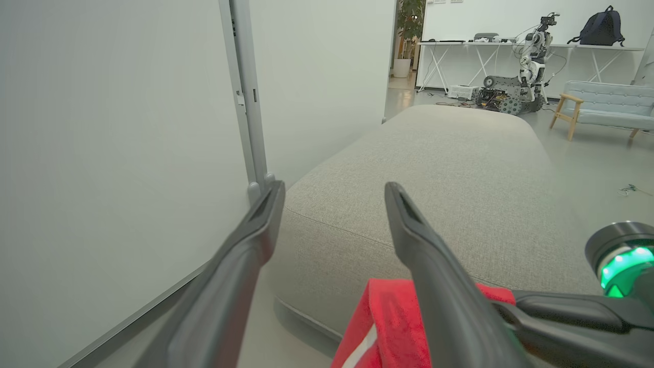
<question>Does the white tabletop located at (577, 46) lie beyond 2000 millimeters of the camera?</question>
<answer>yes</answer>
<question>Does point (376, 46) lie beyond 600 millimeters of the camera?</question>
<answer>yes</answer>
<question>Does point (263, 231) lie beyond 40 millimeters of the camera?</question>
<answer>yes</answer>
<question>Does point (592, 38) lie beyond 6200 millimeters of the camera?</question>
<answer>no</answer>
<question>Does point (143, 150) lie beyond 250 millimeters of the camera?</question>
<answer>yes</answer>
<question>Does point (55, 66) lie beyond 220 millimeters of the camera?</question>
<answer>yes</answer>
